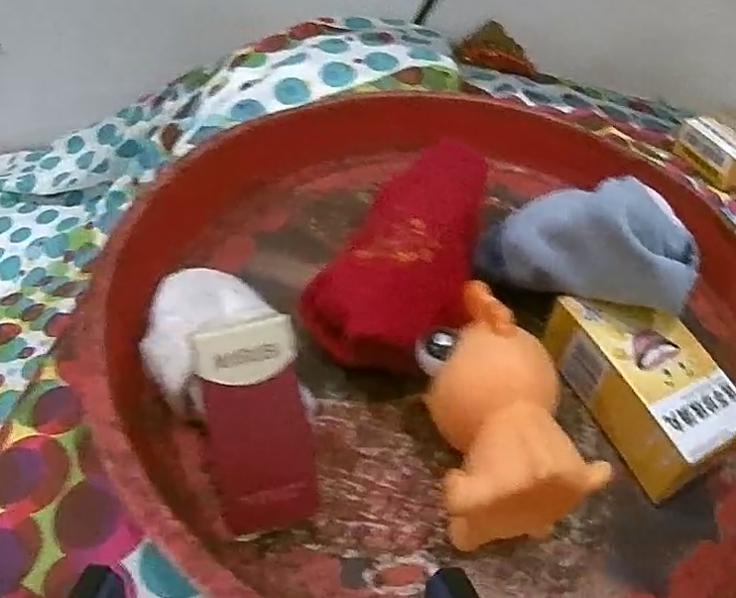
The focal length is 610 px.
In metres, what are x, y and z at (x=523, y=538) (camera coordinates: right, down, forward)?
(0.055, 0.079, 0.193)

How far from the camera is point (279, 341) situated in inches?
6.68

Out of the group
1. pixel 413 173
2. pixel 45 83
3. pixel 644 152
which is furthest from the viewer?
pixel 45 83

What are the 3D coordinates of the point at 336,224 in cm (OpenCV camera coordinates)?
(-1.5, -3.7, 30.5)

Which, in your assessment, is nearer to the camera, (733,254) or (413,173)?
(413,173)

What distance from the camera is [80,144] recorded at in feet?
1.864

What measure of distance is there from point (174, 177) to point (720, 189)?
36.9 cm

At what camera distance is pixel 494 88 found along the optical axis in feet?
1.459

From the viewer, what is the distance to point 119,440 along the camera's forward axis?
163 mm

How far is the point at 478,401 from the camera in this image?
0.601ft

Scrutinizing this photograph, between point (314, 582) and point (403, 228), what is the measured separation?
13.0 cm

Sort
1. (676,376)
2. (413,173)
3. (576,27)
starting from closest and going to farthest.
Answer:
(676,376) → (413,173) → (576,27)

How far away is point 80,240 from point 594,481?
40.6 centimetres

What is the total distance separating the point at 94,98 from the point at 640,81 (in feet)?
1.748

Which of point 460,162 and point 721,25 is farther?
point 721,25

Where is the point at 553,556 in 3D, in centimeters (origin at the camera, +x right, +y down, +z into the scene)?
(6.6, 8.4, 18.9)

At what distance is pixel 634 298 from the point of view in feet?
0.724

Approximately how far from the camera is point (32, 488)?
0.615 feet

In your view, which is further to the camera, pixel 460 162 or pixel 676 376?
pixel 460 162

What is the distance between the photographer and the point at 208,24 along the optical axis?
0.515 meters

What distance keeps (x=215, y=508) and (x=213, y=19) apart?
46.9 cm

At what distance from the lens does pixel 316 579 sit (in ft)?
0.575

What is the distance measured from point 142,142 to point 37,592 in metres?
0.427
